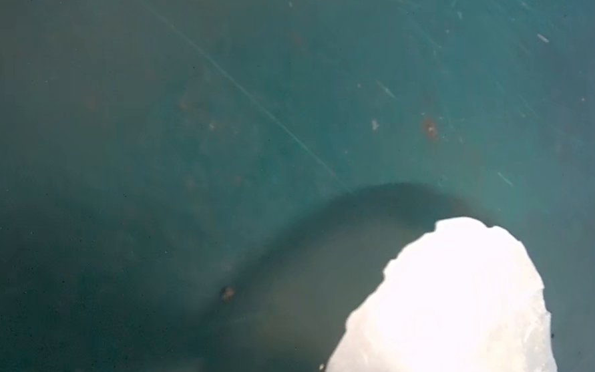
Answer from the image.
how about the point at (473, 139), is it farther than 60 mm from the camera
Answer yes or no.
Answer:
Yes
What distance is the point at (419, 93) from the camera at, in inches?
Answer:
About 5 in
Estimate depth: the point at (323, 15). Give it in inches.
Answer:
About 4 in
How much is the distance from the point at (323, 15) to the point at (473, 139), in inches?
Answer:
About 2 in
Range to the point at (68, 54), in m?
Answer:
About 0.09 m
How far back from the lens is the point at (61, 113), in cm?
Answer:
About 8 cm
